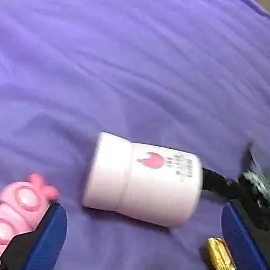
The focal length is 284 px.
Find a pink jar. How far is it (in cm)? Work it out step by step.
Position in the image: (145, 185)
Edges: (89, 168), (200, 195)
Size in pixels = sqrt((200 - 89)^2 + (195 - 168)^2) = 114 px
Actual size ≈ 6.8 cm
Distance = focal length * actual size / size in pixels = 284 * 6.8 / 114 = 16.9 cm
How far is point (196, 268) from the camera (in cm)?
17.3
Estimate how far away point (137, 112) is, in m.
0.245
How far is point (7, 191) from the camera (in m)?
0.143
